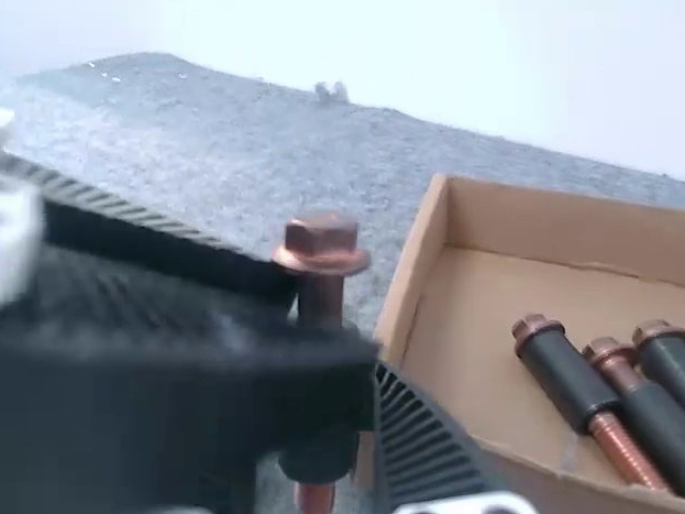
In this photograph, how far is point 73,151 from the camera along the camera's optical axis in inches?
14.81

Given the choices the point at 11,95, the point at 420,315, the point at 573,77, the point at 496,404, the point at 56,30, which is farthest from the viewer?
the point at 56,30

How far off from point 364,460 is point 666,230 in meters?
0.187

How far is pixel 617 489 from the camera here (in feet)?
0.371

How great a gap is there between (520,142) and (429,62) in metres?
0.109

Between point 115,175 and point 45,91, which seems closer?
point 115,175

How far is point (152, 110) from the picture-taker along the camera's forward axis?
468mm

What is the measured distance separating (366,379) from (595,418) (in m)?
0.103

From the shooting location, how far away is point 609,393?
168 millimetres

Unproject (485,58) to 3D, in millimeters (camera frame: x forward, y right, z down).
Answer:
(415, 120, -166)

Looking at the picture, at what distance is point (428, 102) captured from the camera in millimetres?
463

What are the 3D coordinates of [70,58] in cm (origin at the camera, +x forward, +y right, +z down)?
(78.2, -42.3, -30.9)

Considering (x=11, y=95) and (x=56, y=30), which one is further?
(x=56, y=30)

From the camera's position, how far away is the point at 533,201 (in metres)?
0.251

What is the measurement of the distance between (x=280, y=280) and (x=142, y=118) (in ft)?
1.326

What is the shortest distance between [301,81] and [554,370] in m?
0.447

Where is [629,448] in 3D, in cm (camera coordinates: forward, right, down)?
(15.6, 9.1, 6.1)

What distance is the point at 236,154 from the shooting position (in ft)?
1.249

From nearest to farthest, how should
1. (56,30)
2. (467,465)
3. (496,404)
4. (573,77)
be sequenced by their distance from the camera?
1. (467,465)
2. (496,404)
3. (573,77)
4. (56,30)

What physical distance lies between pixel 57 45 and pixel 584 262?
2.787ft

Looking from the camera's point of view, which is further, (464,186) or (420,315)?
(464,186)

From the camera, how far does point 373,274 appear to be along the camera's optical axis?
25.0cm

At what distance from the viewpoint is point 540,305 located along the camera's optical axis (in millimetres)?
233
